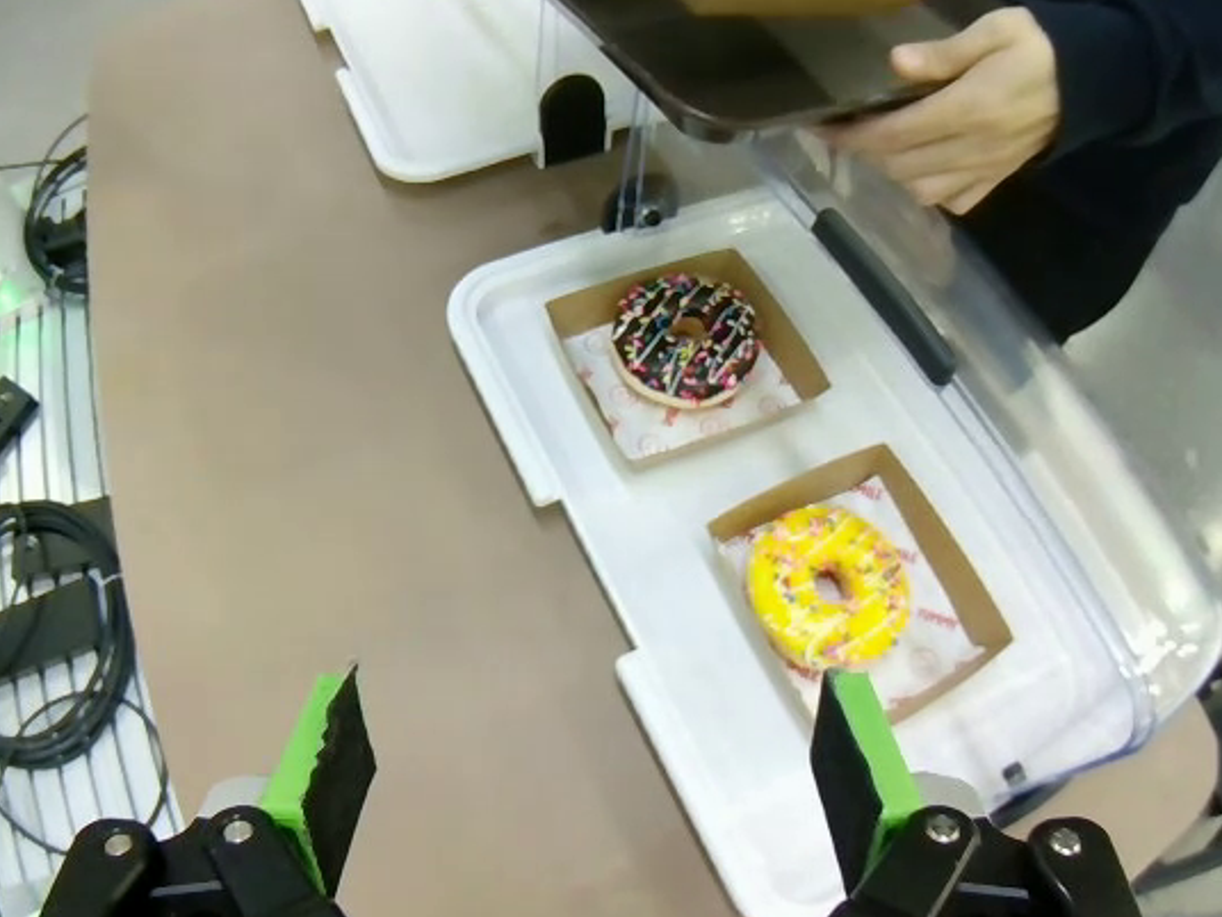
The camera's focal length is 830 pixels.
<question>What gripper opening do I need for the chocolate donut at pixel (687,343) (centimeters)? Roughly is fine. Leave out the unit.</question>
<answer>9</answer>
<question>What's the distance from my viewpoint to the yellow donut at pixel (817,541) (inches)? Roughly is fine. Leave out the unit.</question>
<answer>17</answer>
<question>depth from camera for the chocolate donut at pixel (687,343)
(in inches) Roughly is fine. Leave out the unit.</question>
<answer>20</answer>
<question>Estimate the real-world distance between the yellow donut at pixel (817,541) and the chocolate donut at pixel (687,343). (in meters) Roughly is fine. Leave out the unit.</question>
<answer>0.15</answer>
